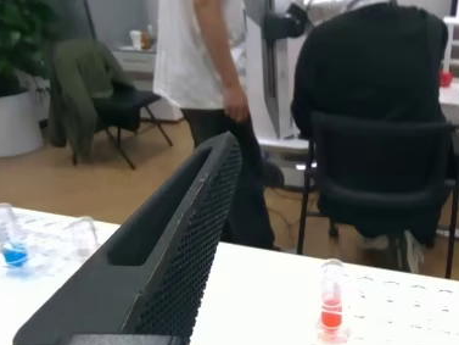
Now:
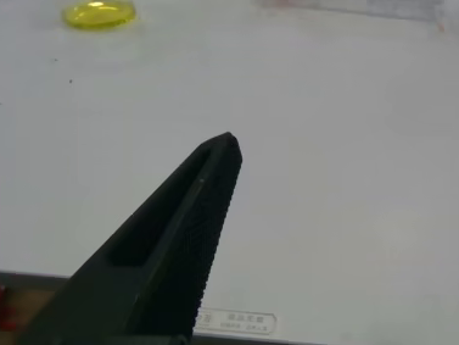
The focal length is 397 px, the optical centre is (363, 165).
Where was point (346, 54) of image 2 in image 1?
out of view
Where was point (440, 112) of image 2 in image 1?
out of view
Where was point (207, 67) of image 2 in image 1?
out of view
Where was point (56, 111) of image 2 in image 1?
out of view
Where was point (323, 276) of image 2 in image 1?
out of view
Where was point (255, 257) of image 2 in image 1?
out of view
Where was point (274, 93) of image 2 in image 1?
out of view
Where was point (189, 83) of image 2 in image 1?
out of view
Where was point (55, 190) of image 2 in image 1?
out of view
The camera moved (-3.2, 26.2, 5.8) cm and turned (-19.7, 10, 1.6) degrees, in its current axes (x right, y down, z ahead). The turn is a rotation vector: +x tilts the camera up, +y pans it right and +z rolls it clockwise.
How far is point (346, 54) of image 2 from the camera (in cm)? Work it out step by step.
Match in image 1: out of view, so can't triangulate
Depth ≈ 44.3 cm
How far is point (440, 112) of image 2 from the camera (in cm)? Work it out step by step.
Match in image 1: out of view, so can't triangulate
Depth ≈ 38.0 cm
